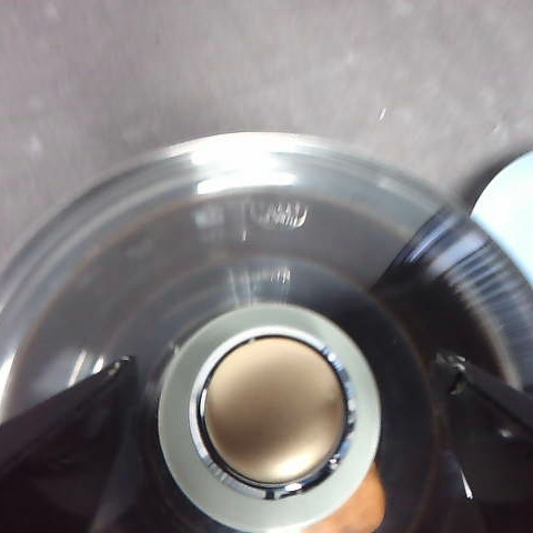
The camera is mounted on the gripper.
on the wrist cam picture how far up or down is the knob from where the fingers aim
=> The TCP, moving up or down in the tool frame to center on the knob, needs to go 1.6 cm down.
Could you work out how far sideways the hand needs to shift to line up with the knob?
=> Seen from the wrist camera, the knob is offset from the fingertips by 0.4 cm to the left.
